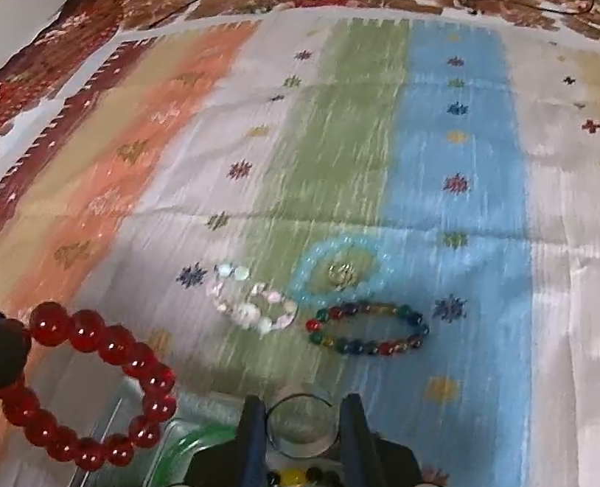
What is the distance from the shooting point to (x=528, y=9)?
59.6 cm

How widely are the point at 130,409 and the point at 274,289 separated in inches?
5.39

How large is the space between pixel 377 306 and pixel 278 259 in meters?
0.083

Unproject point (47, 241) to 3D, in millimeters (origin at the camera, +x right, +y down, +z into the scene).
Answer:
(-248, -9, 398)

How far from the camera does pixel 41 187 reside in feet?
1.520

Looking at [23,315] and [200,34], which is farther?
[200,34]

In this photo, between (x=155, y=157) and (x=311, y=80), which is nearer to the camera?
(x=155, y=157)

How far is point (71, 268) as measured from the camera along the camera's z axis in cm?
36.4

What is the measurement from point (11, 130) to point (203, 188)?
424 millimetres

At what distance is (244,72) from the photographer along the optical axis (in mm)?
536

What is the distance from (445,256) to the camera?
315 mm

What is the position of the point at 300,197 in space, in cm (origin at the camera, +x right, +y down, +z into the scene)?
(0.0, -3.8, 37.8)

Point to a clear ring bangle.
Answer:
(302, 426)

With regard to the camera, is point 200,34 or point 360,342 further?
point 200,34

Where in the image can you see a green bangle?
(188, 441)

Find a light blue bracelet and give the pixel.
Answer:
[343, 275]

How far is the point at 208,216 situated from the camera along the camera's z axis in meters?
0.379

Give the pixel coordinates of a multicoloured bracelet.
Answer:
(368, 331)

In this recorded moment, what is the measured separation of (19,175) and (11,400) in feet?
1.629

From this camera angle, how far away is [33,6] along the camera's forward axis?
87.7 centimetres

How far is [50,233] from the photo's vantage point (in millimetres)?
404

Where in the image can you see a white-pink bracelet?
(250,305)
